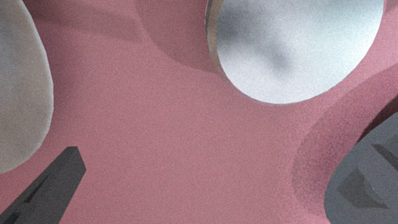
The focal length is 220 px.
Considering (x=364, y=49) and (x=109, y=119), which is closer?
(x=364, y=49)

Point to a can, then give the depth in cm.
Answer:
(289,44), 10.9 cm

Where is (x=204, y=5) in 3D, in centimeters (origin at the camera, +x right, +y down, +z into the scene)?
(0.3, -6.2, 13.1)

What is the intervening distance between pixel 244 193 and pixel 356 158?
101 mm

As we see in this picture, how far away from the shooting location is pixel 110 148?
0.616 feet

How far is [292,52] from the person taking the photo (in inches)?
4.38

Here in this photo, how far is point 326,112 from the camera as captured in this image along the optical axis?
17.3 centimetres

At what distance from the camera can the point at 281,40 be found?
0.108 meters

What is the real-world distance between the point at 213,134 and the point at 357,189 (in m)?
0.151

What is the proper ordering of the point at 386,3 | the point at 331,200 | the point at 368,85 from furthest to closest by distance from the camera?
the point at 331,200 → the point at 368,85 → the point at 386,3

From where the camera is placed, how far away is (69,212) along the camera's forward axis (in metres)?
0.233

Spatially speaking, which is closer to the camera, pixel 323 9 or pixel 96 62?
pixel 323 9

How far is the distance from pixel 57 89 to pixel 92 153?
0.200 ft

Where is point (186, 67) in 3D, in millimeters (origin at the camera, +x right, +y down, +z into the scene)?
(-9, -30, 151)

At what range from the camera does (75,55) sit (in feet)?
0.477

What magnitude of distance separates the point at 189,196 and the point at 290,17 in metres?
0.182

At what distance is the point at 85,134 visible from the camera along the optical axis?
0.179 metres

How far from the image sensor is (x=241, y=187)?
0.218m
